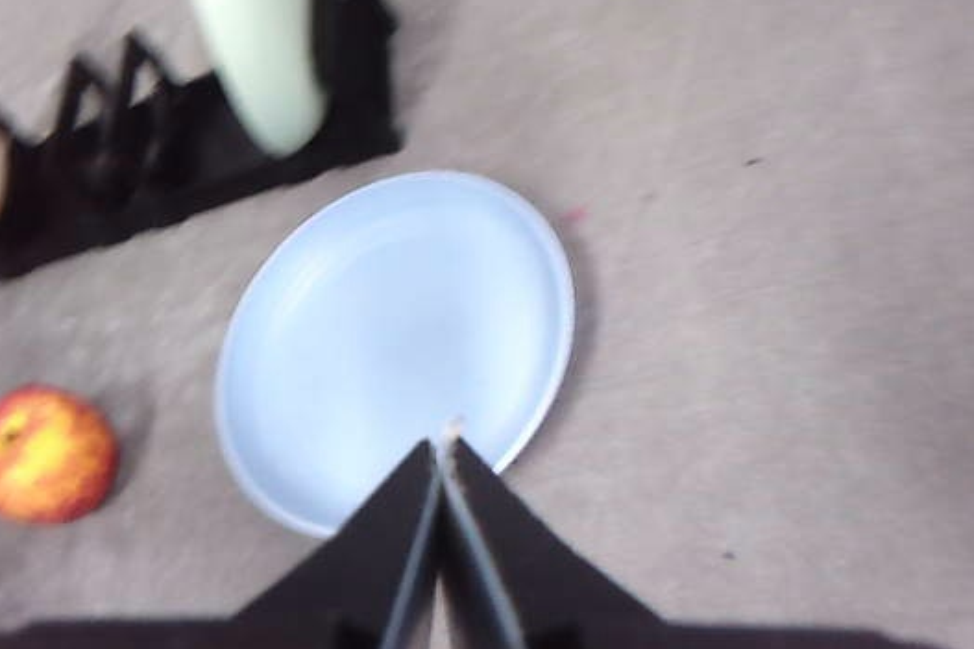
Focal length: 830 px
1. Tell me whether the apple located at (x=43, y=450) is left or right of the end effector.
Left, that's it.
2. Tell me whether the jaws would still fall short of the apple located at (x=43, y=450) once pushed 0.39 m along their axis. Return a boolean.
false
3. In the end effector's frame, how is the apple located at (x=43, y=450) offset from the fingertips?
You'd move 208 mm left, 158 mm down and 262 mm forward.
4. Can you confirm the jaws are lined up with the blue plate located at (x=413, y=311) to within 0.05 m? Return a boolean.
false
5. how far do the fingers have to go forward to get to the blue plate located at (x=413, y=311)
Still 302 mm.
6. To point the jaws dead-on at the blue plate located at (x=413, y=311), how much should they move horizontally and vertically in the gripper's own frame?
You'd move 17 mm left and 97 mm down.
